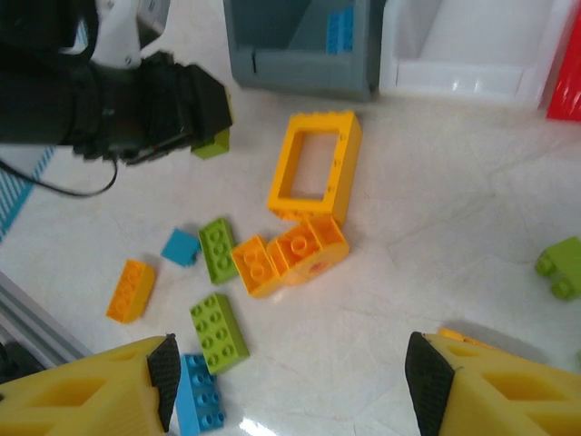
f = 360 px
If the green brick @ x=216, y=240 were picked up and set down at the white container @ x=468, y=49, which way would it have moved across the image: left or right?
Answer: right
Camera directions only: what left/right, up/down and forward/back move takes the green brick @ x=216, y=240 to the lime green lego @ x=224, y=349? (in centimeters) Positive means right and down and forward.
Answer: +1.7, +8.9, -5.4
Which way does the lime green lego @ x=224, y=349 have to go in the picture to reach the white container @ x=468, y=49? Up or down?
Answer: up
